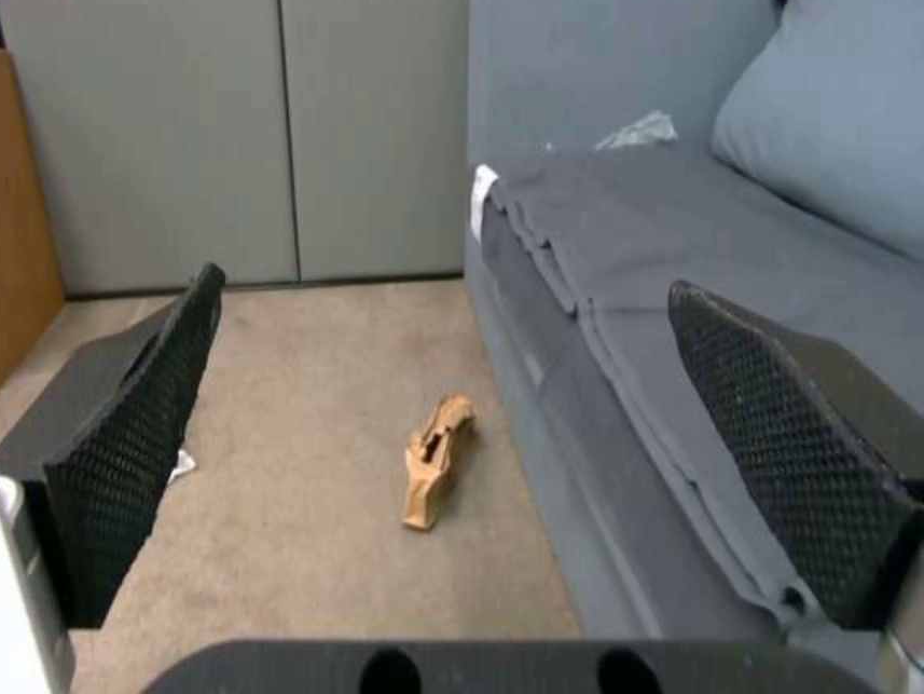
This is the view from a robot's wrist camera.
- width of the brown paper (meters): 0.068
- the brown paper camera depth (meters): 0.731
